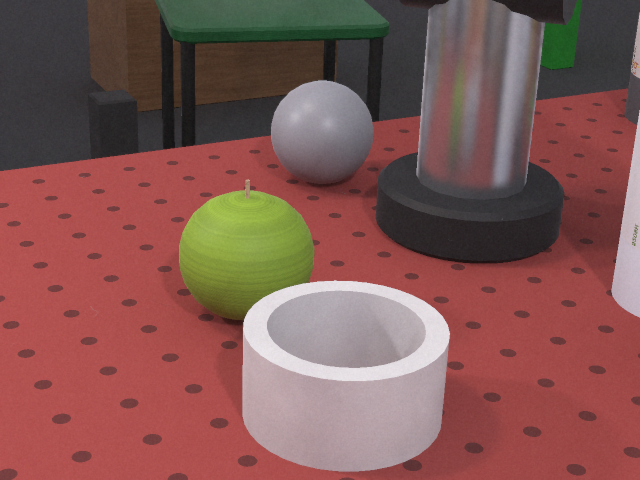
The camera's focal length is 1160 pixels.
1. Is it the surface at (x=60, y=383) or the ball @ (x=322, y=132) that's farther from the camera?
The ball @ (x=322, y=132).
2. Is it the surface at (x=342, y=415) or the surface at (x=616, y=174) that's farther from the camera?
The surface at (x=616, y=174).
3. Is it the surface at (x=291, y=98) or the surface at (x=392, y=418) that's farther from the camera?
The surface at (x=291, y=98).
4. Is it the surface at (x=273, y=424) or the surface at (x=330, y=157) that's farther from the camera?
The surface at (x=330, y=157).
5. Can you measure the ball @ (x=322, y=132) to the surface at (x=616, y=174)? Report lengths in centimetres. Round it.
24 centimeters.
